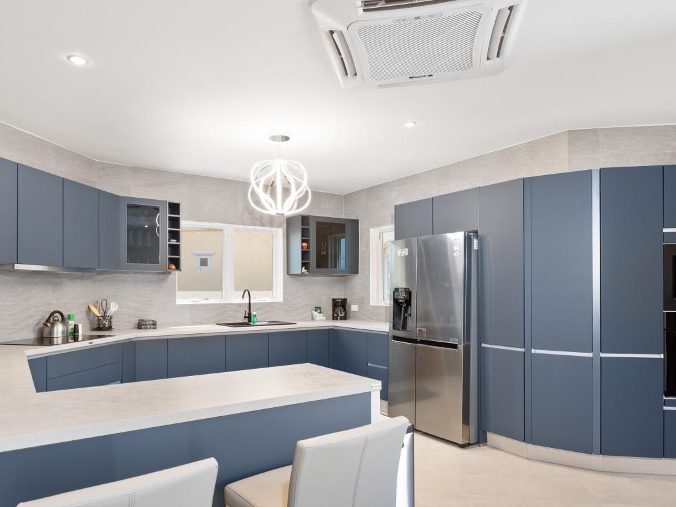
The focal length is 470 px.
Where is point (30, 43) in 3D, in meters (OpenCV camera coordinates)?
(-1.54, -1.04, 2.41)

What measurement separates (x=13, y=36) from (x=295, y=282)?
392cm

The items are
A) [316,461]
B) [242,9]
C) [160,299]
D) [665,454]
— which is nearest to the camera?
[316,461]

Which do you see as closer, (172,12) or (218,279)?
(172,12)

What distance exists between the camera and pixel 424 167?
5067 millimetres

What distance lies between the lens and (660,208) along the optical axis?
133 inches

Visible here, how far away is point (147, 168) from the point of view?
4.88 meters

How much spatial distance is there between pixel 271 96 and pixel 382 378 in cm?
296

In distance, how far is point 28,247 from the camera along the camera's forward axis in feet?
10.8

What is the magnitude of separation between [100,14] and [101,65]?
1.69 ft

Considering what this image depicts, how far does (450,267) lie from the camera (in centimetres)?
393

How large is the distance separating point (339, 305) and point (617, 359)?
3.28 meters

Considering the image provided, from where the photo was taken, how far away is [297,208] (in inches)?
224

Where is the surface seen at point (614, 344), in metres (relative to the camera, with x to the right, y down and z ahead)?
(1.95, 0.65, 3.35)

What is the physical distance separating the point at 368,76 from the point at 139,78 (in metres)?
1.34

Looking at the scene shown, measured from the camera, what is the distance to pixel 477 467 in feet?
11.1

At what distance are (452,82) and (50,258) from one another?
308 cm

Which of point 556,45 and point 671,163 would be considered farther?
point 671,163

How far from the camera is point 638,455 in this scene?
3.27 meters

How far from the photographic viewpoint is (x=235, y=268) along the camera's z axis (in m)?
5.54

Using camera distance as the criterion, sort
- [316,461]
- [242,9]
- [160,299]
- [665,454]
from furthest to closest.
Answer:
1. [160,299]
2. [665,454]
3. [242,9]
4. [316,461]

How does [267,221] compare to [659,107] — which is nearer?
[659,107]

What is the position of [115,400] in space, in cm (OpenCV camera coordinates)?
(-74, 49, 151)
